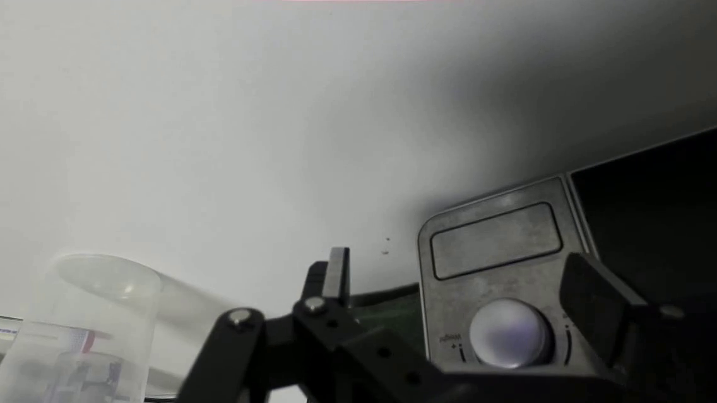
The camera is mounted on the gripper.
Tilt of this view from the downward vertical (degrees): 54
